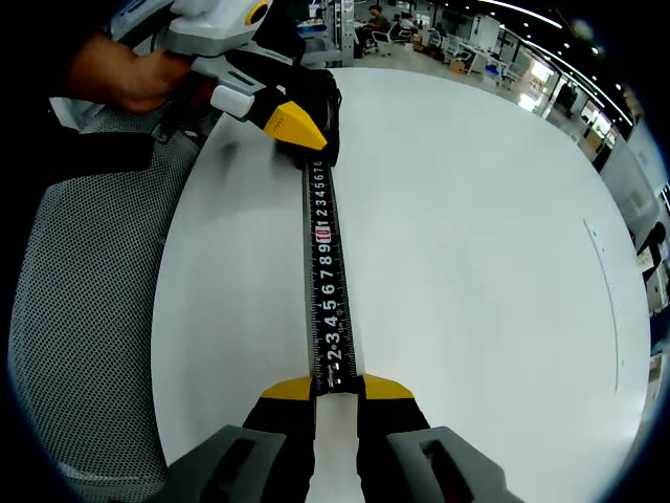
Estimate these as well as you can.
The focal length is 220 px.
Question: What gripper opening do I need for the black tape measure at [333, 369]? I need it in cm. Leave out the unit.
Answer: 2.1

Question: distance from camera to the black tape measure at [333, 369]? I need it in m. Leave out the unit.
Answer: 0.108

